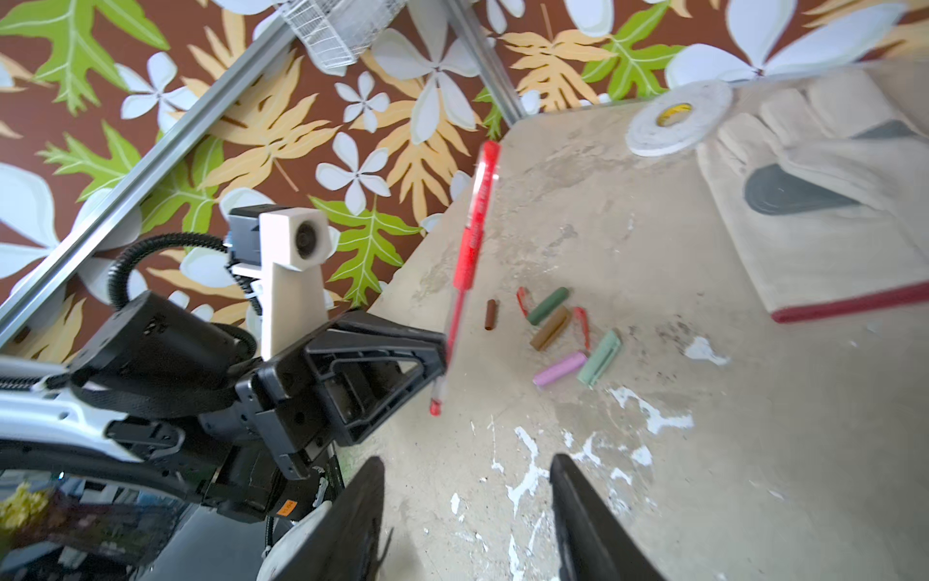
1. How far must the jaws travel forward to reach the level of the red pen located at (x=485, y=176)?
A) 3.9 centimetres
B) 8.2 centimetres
B
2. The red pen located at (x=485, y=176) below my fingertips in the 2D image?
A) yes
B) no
B
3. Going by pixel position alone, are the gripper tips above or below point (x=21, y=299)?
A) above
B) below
B
